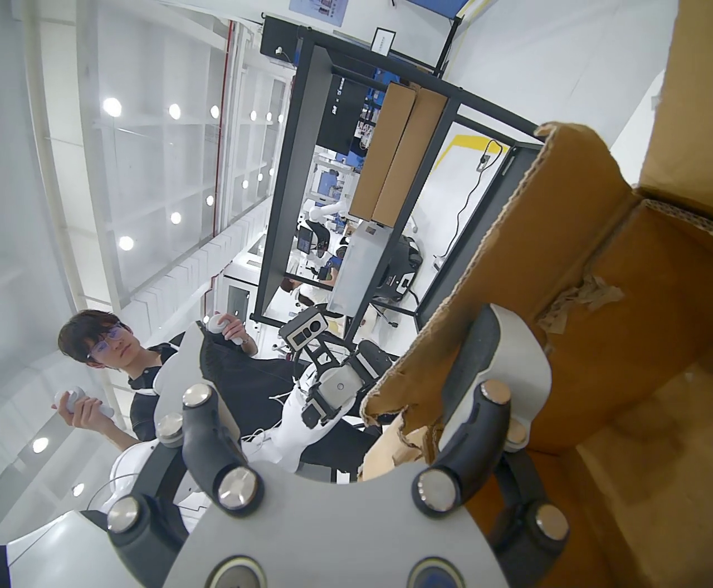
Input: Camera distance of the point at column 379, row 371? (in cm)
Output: 34.2cm
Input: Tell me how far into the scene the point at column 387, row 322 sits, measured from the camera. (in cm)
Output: 231.5cm
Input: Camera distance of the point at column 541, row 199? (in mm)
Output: 89mm
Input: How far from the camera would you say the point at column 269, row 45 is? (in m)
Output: 3.039m
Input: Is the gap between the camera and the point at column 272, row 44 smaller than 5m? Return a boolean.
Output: true
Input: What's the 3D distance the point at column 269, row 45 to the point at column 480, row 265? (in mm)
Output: 4283mm
